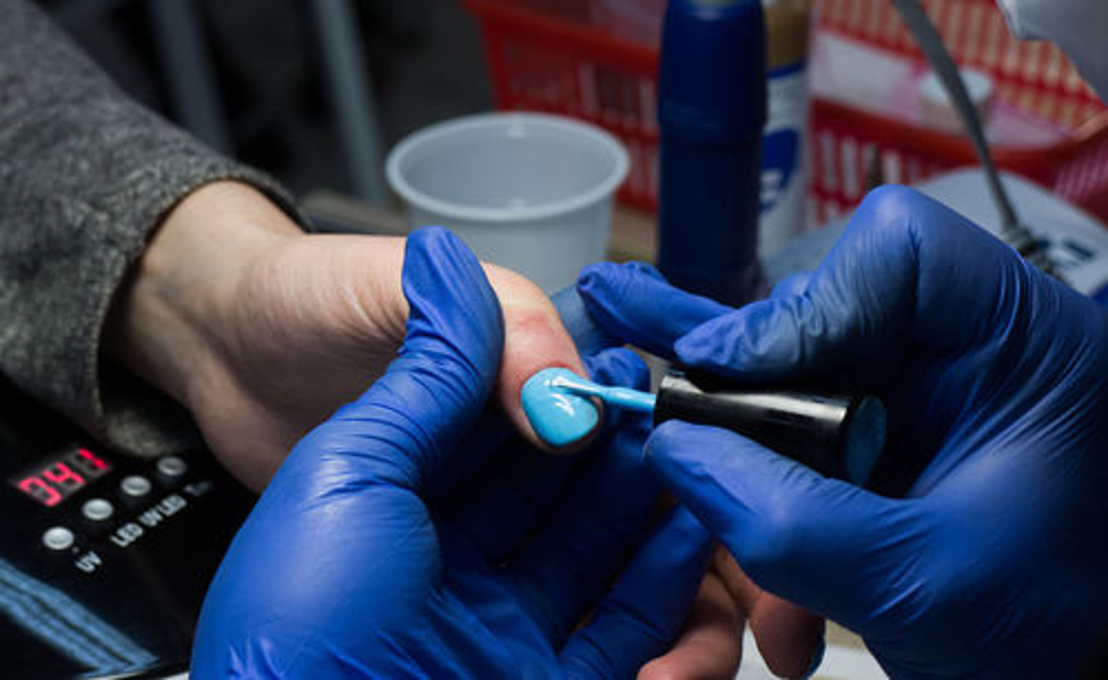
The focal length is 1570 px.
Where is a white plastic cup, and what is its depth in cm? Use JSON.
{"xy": [515, 189], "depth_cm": 49.1}
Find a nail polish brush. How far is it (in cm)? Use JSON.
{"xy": [725, 404], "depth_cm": 31.5}
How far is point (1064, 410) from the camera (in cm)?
31.6
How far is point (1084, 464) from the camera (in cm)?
31.6
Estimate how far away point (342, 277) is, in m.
0.363
